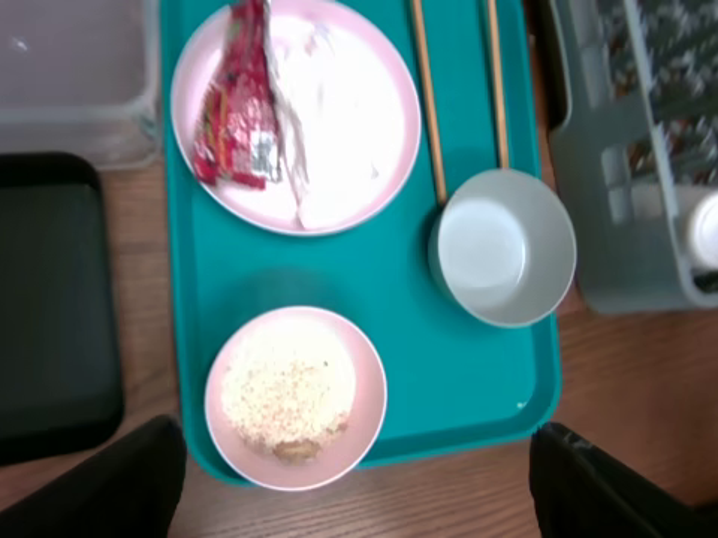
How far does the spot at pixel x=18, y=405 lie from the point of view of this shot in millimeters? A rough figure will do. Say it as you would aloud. Three hundred eighteen millimetres
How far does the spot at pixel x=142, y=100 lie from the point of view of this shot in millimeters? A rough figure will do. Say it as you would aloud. Two hundred fifty-nine millimetres
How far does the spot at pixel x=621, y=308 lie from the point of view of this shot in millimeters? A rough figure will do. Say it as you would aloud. Four hundred eleven millimetres
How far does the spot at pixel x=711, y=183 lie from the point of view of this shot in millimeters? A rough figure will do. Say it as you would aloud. Four hundred sixty-three millimetres
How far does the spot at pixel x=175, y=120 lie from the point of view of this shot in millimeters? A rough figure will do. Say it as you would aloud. Three hundred thirty-seven millimetres
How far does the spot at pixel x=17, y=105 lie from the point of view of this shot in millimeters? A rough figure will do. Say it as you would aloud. Three hundred thirty-two millimetres
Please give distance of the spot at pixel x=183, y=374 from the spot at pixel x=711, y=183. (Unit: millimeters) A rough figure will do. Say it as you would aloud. Five hundred three millimetres
